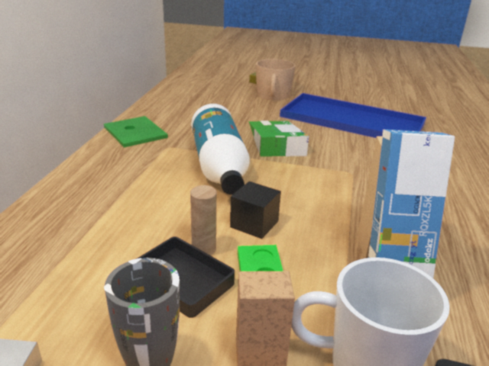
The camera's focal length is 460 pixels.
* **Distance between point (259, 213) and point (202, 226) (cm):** 7.5 cm
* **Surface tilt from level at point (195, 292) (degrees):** 0°
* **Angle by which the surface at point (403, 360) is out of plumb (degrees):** 5°
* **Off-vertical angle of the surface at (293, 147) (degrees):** 0°
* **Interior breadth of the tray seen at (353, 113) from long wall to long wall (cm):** 11.4 cm
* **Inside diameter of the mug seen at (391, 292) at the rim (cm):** 7.6 cm
